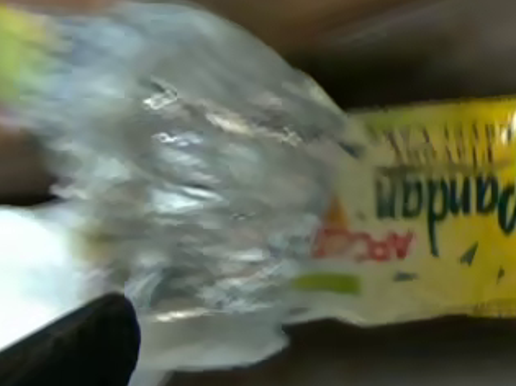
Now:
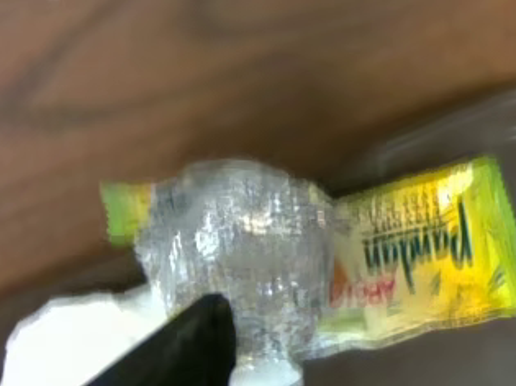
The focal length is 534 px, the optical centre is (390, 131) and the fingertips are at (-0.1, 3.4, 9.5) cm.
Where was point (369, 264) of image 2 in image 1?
[380, 205]
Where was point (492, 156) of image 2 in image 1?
out of view
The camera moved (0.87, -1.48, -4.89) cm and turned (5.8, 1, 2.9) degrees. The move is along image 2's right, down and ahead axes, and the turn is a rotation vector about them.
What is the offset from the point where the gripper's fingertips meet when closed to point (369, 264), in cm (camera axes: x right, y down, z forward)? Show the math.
Match in image 1: (380, 205)
Lens distortion: small
Corrected for the turn = (380, 205) rotated by (-5.8, -1, -2.9) degrees = (376, 262)
Disparity in x = 376 − 369 = 7 px, too small to triangulate
Depth ≈ 19.3 cm
Right of the camera = (x − centre x) × depth / focal length = (369 − 390) × 19.3 / 534 = -0.8 cm
Down from the camera = (y − centre y) × depth / focal length = (264 − 131) × 19.3 / 534 = 4.8 cm
Offset = (right, down, depth) − fingertips = (-0.8, 4.8, 19.3) − (-0.1, 3.4, 9.5) = (-0.7, 1.4, 9.8) cm
Is that point where the fingertips would close? no
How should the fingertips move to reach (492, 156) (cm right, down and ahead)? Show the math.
Match in image 1: out of view, so can't triangulate
Depth ≈ 21.2 cm
Right of the camera = (x − centre x) × depth / focal length = (492 − 390) × 21.2 / 534 = 4.0 cm
Down from the camera = (y − centre y) × depth / focal length = (156 − 131) × 21.2 / 534 = 1.0 cm
Offset = (right, down, depth) − fingertips = (4.0, 1.0, 21.2) − (-0.1, 3.4, 9.5) = (4.1, -2.4, 11.7) cm
Is that point where the fingertips would close? no
